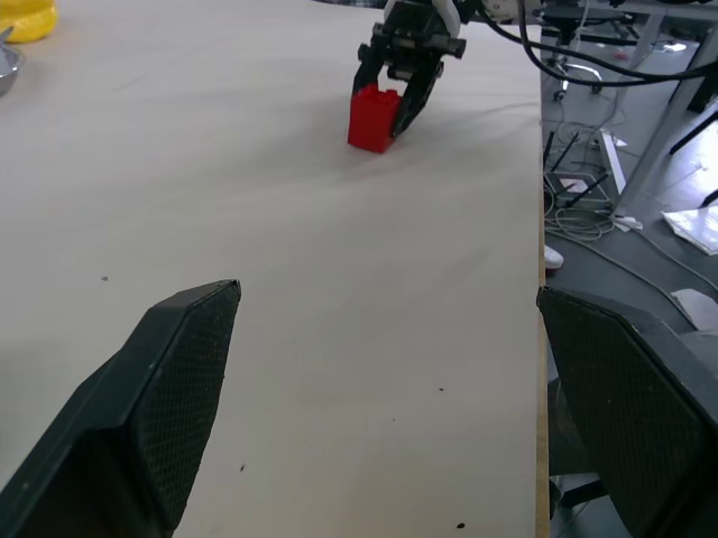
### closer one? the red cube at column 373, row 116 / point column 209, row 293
point column 209, row 293

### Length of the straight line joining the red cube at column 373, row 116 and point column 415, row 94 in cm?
4.5

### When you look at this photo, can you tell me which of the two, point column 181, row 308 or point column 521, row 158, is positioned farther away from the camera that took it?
point column 521, row 158

